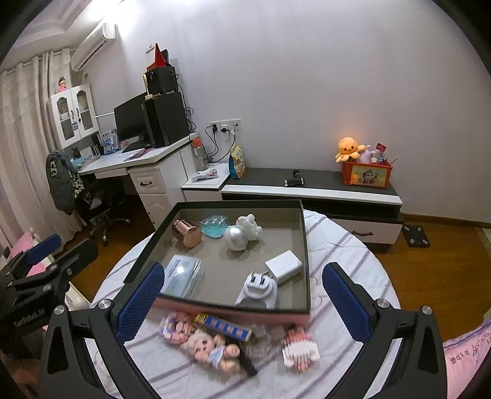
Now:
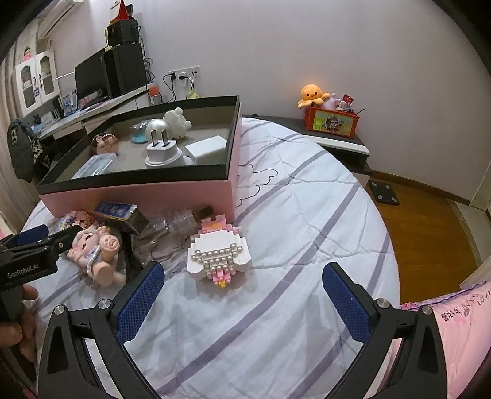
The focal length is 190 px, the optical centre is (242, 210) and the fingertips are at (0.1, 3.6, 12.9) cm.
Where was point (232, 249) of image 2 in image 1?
[310, 353]
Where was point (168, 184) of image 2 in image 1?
[266, 314]
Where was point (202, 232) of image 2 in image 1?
[290, 340]
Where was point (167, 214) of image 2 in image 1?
[261, 324]
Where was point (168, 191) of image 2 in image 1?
[265, 316]
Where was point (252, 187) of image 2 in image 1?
[316, 299]
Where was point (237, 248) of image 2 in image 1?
[313, 352]
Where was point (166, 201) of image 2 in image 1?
[264, 320]
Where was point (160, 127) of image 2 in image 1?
[237, 236]
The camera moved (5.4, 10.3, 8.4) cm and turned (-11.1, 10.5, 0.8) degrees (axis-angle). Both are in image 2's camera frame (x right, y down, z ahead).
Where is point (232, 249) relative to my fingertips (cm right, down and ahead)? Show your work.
Match in image 1: (310, 353)
Lens distortion: too large to triangulate
Depth by eye ≈ 12.1 cm
Right of the camera = (x - centre x) · depth / focal length = (232 - 242) · 12.1 / 190 = -0.6 cm
Down from the camera = (y - centre y) · depth / focal length = (249 - 210) · 12.1 / 190 = 2.5 cm
From the fingertips = (right, down, depth) - fingertips = (-0.6, 2.5, 12.1) - (0.1, 3.6, 12.9) = (-0.7, -1.1, -0.8) cm
Between the fingers? maybe
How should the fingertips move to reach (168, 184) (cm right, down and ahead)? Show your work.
Match in image 1: (266, 314)
Lens distortion: too large to triangulate
Depth by eye ≈ 13.7 cm
Right of the camera ≈ -5.6 cm
Down from the camera ≈ -2.0 cm
From the fingertips = (right, down, depth) - fingertips = (-5.6, -2.0, 13.7) - (0.1, 3.6, 12.9) = (-5.7, -5.6, 0.8) cm
Between the fingers? no
